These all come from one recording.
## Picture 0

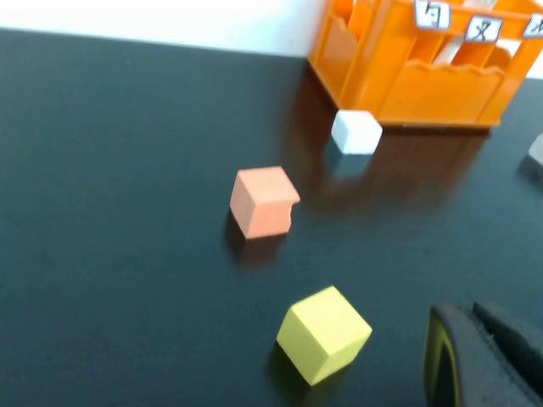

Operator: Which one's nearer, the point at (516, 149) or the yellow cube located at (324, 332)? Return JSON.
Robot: {"answer": "yellow cube located at (324, 332)"}
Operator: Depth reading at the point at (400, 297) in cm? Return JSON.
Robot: {"answer_cm": 37.9}
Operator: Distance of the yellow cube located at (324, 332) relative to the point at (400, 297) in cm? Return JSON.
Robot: {"answer_cm": 10.6}
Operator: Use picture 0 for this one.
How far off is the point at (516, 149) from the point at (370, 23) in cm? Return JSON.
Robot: {"answer_cm": 23.2}
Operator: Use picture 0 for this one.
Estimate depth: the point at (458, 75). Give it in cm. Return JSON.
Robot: {"answer_cm": 53.9}
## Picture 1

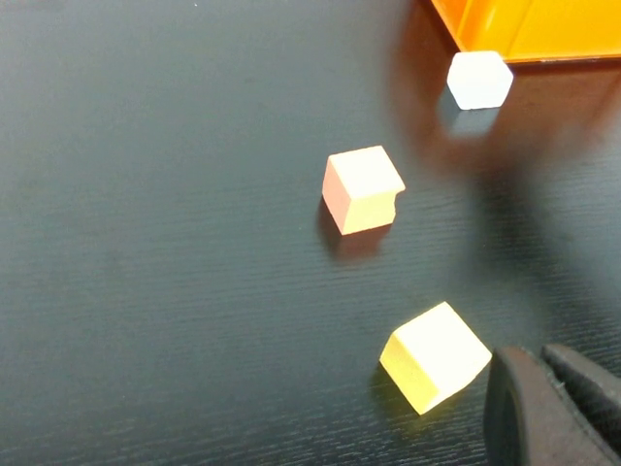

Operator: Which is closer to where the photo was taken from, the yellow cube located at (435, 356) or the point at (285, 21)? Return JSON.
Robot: {"answer": "yellow cube located at (435, 356)"}
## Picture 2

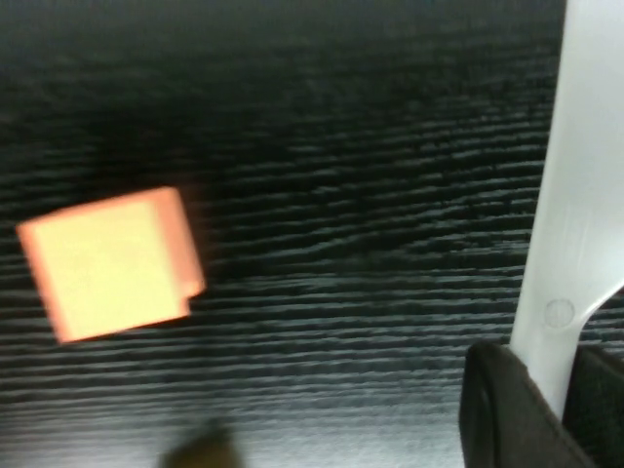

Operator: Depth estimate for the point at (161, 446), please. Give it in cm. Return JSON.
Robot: {"answer_cm": 23.1}
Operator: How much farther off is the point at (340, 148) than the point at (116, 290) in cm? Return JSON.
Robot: {"answer_cm": 4.2}
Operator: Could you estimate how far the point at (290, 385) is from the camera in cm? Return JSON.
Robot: {"answer_cm": 23.0}
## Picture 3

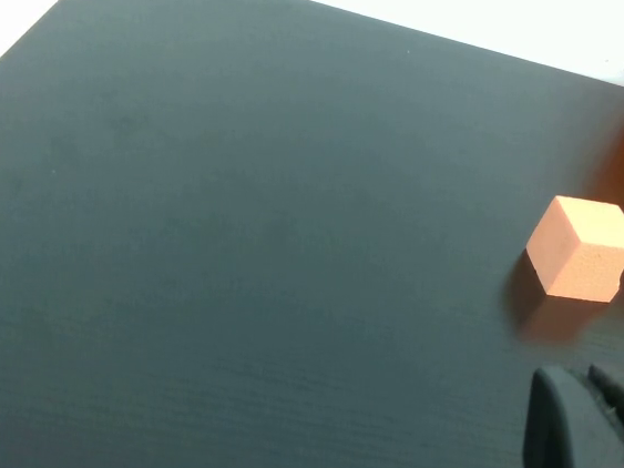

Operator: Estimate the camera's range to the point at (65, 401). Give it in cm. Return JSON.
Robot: {"answer_cm": 24.1}
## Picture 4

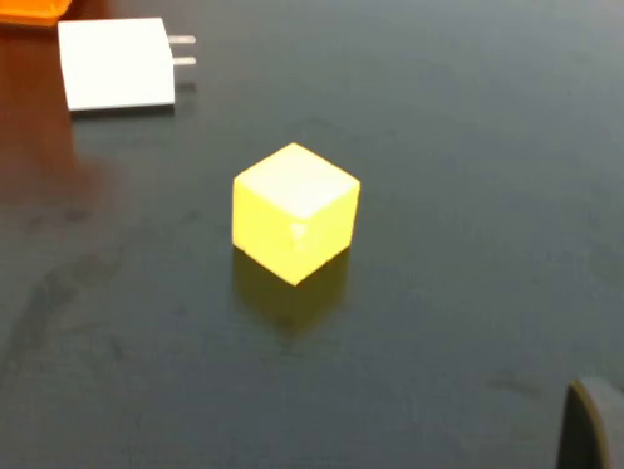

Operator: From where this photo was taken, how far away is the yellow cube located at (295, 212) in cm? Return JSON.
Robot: {"answer_cm": 28.8}
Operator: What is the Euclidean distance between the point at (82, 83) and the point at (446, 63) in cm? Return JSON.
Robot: {"answer_cm": 21.4}
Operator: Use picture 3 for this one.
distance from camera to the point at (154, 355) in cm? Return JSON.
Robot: {"answer_cm": 26.3}
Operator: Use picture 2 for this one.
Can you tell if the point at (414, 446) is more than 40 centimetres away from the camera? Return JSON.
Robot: {"answer": false}
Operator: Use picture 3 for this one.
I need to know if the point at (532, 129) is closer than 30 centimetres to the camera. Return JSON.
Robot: {"answer": false}
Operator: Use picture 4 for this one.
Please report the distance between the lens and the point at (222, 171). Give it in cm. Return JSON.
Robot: {"answer_cm": 36.1}
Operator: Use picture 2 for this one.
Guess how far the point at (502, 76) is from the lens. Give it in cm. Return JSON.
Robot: {"answer_cm": 21.3}
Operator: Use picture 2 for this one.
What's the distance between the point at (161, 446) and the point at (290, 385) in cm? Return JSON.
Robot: {"answer_cm": 5.6}
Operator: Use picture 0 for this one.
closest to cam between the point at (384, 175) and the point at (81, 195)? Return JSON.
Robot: {"answer": "point at (81, 195)"}
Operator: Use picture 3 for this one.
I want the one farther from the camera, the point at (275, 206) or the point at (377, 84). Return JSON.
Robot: {"answer": "point at (377, 84)"}
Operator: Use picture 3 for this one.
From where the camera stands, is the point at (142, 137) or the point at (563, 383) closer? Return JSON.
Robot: {"answer": "point at (563, 383)"}
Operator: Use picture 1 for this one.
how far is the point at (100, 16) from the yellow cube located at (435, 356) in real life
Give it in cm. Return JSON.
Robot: {"answer_cm": 39.8}
